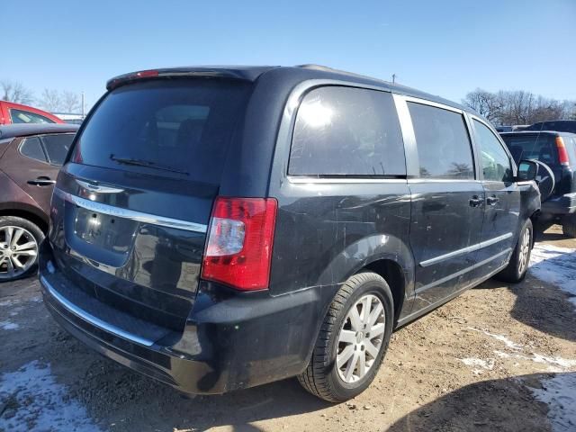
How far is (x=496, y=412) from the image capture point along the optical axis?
262 cm

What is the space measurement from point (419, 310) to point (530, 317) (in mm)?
1669

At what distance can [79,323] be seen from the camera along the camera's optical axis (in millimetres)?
2246

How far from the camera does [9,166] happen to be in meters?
4.28

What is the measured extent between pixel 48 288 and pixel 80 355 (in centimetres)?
70

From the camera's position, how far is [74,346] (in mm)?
3102

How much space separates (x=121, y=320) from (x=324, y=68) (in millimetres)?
1709

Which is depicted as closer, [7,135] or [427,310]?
[427,310]

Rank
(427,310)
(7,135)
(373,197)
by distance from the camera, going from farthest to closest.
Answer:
(7,135) → (427,310) → (373,197)

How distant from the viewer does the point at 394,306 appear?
2945 millimetres

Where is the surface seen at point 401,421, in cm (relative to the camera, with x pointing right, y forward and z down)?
(64, 250, 116)

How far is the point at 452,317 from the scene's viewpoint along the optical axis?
13.3 feet

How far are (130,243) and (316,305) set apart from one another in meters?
0.95

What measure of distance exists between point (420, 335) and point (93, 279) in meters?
2.57

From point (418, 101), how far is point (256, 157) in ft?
5.47

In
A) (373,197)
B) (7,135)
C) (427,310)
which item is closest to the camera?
(373,197)

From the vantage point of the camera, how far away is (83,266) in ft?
7.80

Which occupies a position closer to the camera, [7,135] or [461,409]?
[461,409]

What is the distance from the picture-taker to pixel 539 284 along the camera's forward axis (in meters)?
5.11

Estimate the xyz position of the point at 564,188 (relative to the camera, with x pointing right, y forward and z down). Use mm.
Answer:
(4382, 7016, -435)

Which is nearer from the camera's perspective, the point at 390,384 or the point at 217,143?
the point at 217,143

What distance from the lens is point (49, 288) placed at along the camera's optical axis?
8.27 ft

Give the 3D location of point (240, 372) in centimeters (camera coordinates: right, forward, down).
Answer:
(-21, 197, 70)
